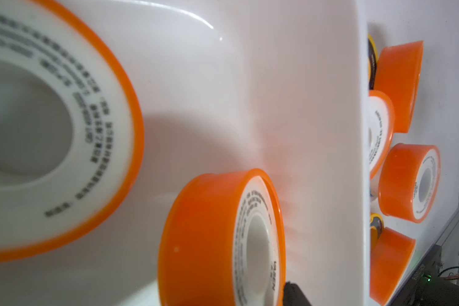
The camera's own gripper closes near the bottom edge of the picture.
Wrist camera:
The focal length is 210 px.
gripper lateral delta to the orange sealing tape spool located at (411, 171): Right by 14.2 centimetres.
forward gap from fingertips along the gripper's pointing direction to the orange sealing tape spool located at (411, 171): 9.8 centimetres.
